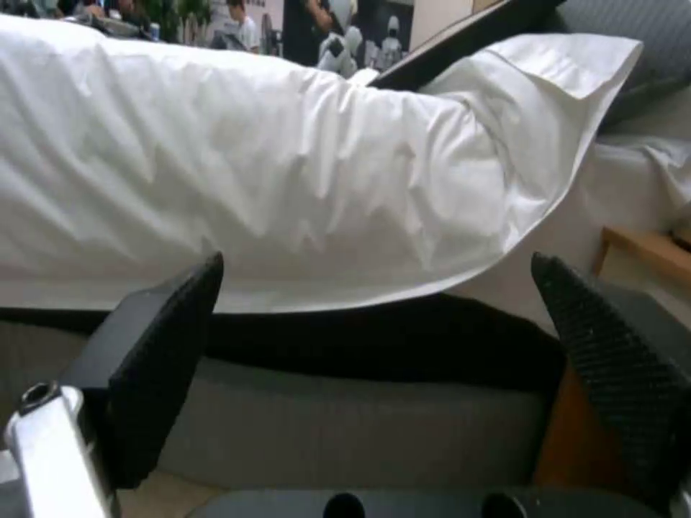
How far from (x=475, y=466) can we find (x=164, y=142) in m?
0.71

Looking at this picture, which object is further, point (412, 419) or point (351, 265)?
point (412, 419)

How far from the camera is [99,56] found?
47.3 centimetres

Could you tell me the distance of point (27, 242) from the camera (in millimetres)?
499

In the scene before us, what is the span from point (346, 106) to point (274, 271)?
0.648 ft

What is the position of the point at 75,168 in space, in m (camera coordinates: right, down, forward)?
(-0.370, -0.091, 0.472)

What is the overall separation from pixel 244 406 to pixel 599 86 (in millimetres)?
644

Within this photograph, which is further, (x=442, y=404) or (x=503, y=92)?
(x=442, y=404)

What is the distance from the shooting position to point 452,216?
18.43 inches

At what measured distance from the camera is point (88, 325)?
609 mm

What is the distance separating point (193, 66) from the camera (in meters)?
0.48

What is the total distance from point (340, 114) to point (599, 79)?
33.0cm

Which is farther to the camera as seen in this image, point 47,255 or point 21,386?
point 21,386

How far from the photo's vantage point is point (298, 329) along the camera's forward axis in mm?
572

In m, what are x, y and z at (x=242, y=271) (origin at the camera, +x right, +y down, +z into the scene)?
(-0.149, 0.014, 0.495)

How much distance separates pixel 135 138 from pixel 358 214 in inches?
12.11

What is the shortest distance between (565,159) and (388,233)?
23.7 cm

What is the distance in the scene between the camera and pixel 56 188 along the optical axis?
478 mm

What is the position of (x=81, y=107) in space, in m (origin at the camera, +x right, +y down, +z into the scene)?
(-0.357, -0.151, 0.467)

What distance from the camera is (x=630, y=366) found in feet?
0.27

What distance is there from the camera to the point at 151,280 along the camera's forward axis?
0.51 metres
